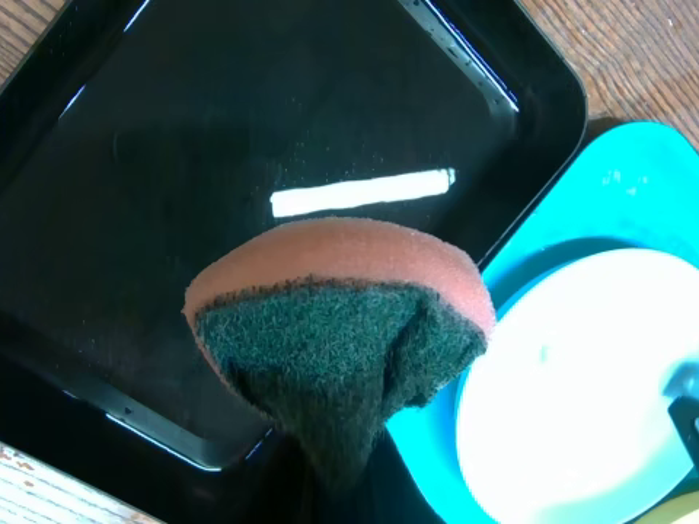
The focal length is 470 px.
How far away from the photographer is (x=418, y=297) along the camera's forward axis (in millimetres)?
72

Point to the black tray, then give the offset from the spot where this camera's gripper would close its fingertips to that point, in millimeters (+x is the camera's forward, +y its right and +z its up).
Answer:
(86, 219), offset (113, -114, 53)

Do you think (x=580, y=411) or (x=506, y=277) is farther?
(x=580, y=411)

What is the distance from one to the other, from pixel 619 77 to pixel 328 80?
0.535ft

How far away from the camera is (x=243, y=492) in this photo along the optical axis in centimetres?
23.8

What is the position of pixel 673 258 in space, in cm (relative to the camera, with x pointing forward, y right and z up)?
(27.6, 18.7, 0.2)

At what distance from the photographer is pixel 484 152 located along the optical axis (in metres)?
0.249

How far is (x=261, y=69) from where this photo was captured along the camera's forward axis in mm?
212

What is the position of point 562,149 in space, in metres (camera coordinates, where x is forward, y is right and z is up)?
(0.226, 0.101, 0.053)

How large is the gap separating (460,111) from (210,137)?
0.124 meters

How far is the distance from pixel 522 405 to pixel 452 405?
43mm

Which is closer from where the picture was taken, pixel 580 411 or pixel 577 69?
pixel 577 69

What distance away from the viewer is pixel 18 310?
20.9 centimetres

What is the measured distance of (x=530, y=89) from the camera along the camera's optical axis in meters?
0.239

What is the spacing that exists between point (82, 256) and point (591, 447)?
0.322m

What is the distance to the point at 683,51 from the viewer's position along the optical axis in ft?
0.877

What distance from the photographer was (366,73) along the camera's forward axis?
225mm
